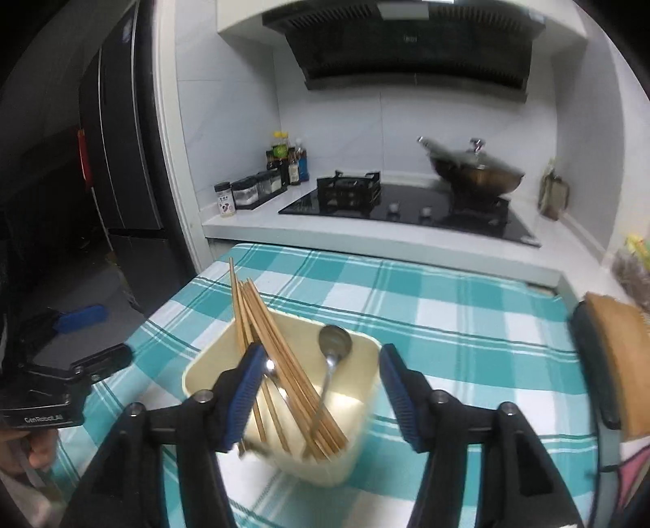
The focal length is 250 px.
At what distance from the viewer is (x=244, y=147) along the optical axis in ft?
2.73

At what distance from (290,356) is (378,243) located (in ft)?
1.21

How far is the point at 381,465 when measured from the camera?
0.700 feet

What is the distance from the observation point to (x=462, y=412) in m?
0.07

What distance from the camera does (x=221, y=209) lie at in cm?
74.2

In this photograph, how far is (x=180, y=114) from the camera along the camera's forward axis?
0.54m

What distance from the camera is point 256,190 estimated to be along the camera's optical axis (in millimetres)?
814

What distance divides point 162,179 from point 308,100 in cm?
71.7

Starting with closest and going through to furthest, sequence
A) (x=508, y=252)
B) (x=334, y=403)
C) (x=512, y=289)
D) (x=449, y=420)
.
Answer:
1. (x=449, y=420)
2. (x=334, y=403)
3. (x=512, y=289)
4. (x=508, y=252)

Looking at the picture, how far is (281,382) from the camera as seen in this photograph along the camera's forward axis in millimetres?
237

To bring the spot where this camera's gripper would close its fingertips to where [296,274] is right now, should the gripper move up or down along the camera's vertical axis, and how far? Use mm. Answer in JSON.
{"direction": "up", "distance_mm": 51}

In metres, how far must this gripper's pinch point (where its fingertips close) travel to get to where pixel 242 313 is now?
0.15

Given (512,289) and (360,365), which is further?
(512,289)

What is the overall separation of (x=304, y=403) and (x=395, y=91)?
1.07m

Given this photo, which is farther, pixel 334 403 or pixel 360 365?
pixel 334 403

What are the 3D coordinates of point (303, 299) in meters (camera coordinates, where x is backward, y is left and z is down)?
(-0.468, 0.032, 0.034)

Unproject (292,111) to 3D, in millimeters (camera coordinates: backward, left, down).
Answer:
(-952, 132, -785)

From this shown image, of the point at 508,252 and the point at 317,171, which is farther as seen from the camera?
the point at 317,171

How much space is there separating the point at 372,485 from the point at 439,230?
0.54m

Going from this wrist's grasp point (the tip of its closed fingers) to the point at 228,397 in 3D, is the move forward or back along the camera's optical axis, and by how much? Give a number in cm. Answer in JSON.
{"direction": "back", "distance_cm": 5.2}

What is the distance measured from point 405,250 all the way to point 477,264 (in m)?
0.17

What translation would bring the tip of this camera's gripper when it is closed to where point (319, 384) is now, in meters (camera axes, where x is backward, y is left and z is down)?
(-0.157, 0.002, 0.089)

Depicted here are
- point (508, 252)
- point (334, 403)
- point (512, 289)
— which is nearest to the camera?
point (334, 403)

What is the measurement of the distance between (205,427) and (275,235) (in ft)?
2.00

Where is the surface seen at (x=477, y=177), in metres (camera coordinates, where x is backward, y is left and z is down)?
(-0.515, -0.409, -0.271)

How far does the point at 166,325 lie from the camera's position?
0.43 meters

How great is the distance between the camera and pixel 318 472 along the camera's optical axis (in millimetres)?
148
